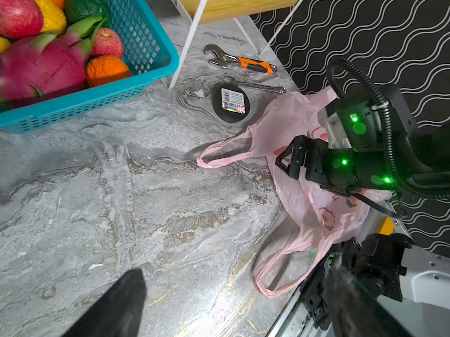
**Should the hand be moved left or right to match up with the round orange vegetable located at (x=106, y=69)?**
left

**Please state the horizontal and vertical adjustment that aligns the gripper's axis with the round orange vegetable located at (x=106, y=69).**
186 mm to the left; 26 mm up

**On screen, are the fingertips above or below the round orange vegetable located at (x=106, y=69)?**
below

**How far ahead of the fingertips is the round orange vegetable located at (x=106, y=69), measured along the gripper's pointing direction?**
301 mm

